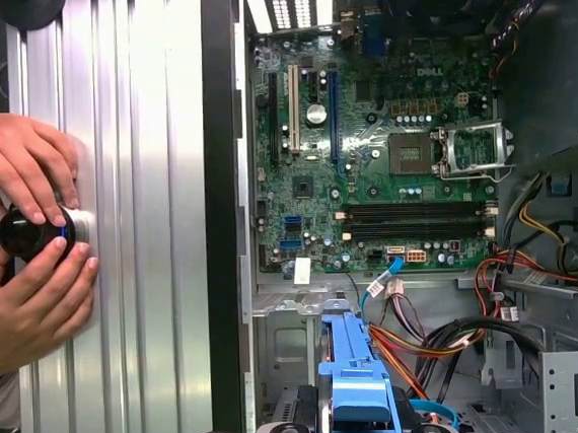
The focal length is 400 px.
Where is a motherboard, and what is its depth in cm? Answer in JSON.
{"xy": [370, 147], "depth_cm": 40.9}
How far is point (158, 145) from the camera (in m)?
0.430
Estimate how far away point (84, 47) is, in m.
0.430
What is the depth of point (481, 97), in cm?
40.6
